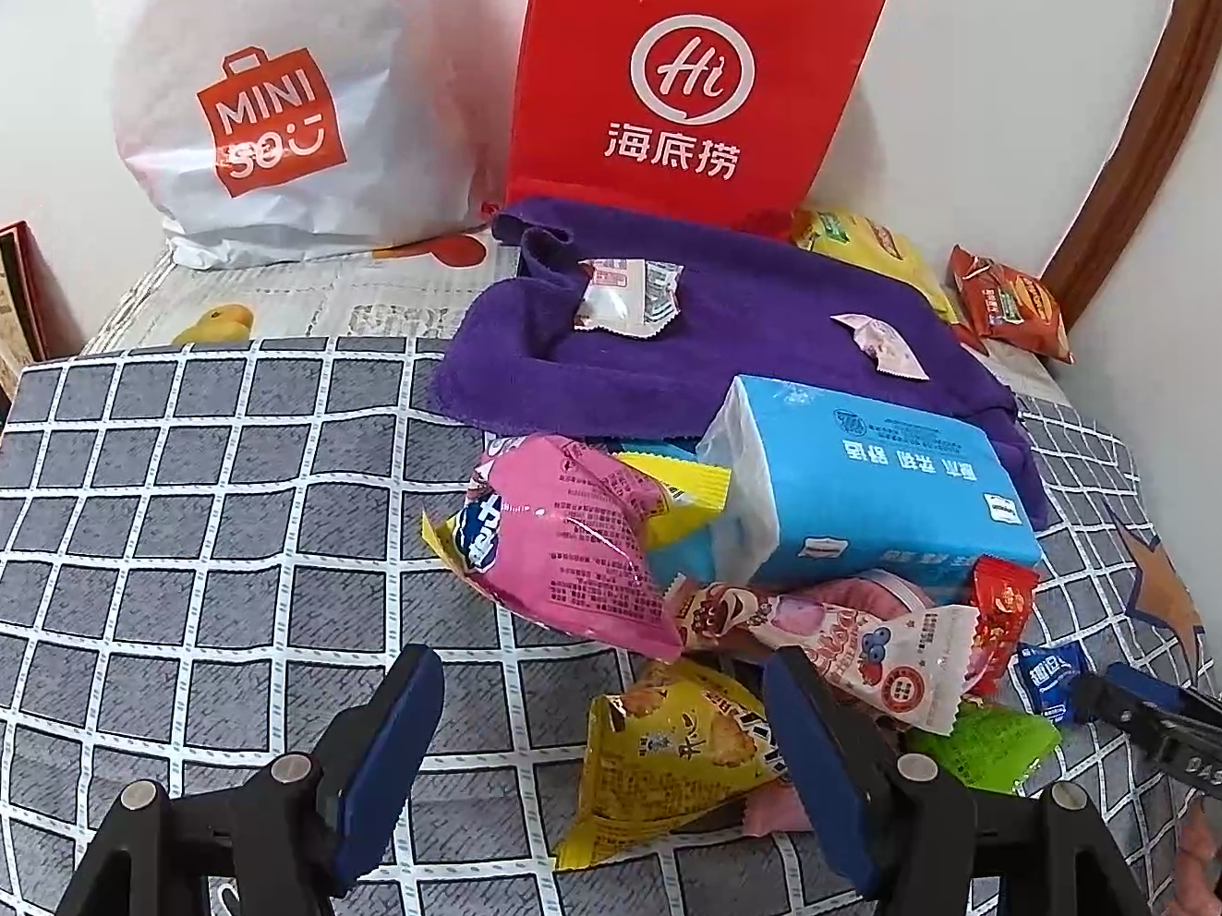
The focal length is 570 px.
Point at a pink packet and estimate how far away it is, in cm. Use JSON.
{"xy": [586, 541], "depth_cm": 16.8}
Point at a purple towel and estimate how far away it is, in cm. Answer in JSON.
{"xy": [734, 310], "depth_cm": 37.2}
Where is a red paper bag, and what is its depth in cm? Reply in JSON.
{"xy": [688, 61], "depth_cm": 28.7}
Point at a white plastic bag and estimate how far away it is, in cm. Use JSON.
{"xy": [263, 79], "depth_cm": 21.7}
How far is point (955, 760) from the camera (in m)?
0.158
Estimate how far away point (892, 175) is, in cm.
45.4
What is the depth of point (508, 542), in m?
0.174
